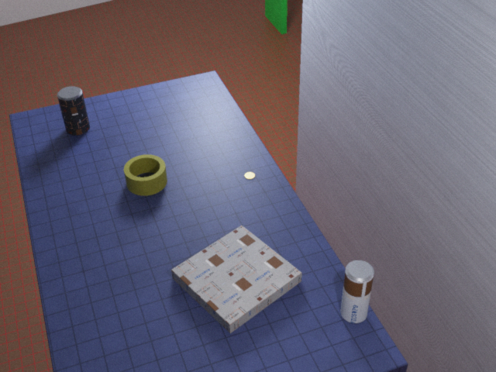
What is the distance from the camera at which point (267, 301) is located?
1302 mm

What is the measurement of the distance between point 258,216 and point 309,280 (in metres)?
0.225

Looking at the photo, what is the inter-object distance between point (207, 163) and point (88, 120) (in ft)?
1.221

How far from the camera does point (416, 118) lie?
153.0 centimetres

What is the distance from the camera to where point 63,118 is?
5.696 feet

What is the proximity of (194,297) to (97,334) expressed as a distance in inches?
8.04

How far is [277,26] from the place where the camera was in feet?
12.609

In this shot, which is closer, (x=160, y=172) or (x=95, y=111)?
(x=160, y=172)

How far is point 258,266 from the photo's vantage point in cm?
135.5

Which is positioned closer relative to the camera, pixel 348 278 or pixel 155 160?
pixel 348 278

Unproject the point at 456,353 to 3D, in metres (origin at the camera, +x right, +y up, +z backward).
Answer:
(0.527, -0.423, -1.631)

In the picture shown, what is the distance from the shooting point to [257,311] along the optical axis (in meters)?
1.296

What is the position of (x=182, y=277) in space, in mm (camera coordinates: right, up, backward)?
(-136, -189, -1338)

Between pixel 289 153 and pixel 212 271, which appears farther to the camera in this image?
pixel 289 153

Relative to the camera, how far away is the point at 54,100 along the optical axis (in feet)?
10.923

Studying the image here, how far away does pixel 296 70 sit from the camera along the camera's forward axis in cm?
350.6

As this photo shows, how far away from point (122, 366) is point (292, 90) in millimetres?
2347

